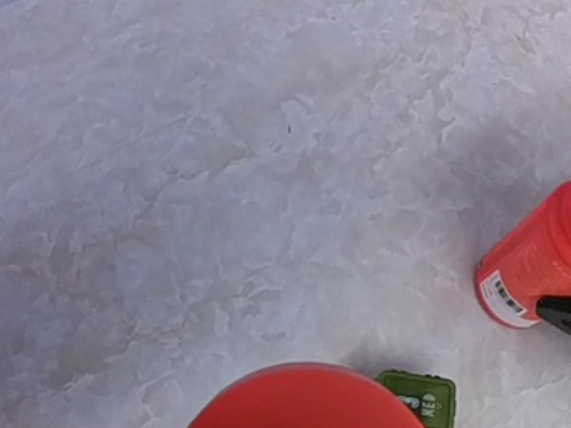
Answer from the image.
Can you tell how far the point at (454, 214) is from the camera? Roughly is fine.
Estimated at 32 centimeters.

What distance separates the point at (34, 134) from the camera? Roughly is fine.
I'd estimate 31 centimeters.

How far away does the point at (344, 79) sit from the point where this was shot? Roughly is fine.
That's 36 centimeters.

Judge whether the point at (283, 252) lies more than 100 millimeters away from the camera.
yes

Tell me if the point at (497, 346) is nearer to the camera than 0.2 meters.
no

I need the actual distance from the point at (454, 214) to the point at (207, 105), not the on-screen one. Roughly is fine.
About 17 centimeters, straight-line.

